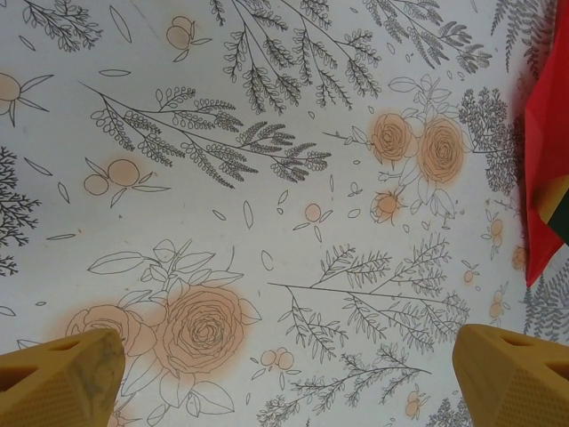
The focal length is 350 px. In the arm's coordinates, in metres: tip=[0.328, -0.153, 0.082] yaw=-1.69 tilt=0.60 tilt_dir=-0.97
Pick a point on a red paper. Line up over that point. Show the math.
Red paper: at (546, 108)
Spot straight below the gripper: (214, 282)
Gap right in the image: about 0.231 m
Gap up in the image: about 0.093 m
Image right, in the arm's axes = (cos(yaw), sin(yaw)) = (cos(-1.69), sin(-1.69)) = (-0.119, -0.993)
Image up, in the arm's axes = (-sin(yaw), cos(yaw)) = (0.993, -0.119)
Move = gap right * image right + gap up * image up = 0.231 * (-0.119, -0.993) + 0.093 * (0.993, -0.119) = (0.065, -0.240) m
New position = tip + move = (0.328, -0.153) + (0.065, -0.240) = (0.393, -0.393) m
Distance to move = sqrt(0.065^2 + (-0.240)^2) = 0.249 m
Lined up before moving (within 0.02 m)? 0.249 >= 0.02, so no
